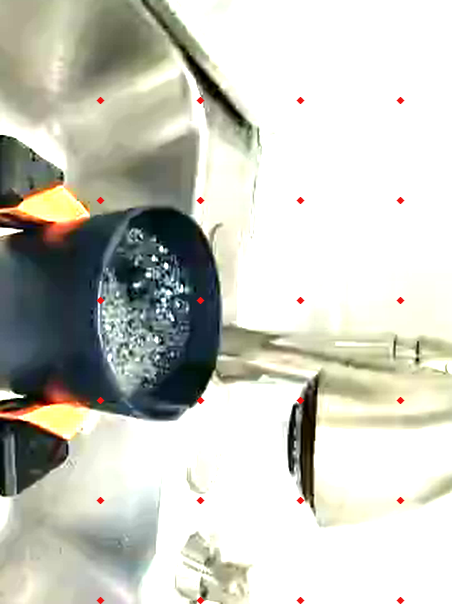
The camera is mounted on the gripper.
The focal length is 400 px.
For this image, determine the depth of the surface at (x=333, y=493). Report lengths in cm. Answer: Its depth is about 11.9 cm.
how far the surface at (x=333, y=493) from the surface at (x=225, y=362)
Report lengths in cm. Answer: Estimated: 23.8 cm.
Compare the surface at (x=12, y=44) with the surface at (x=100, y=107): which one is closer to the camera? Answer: It's the surface at (x=12, y=44).
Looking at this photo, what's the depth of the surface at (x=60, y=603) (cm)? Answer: 32.1 cm, roughly.
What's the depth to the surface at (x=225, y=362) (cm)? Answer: The surface at (x=225, y=362) sits about 35.5 cm away.
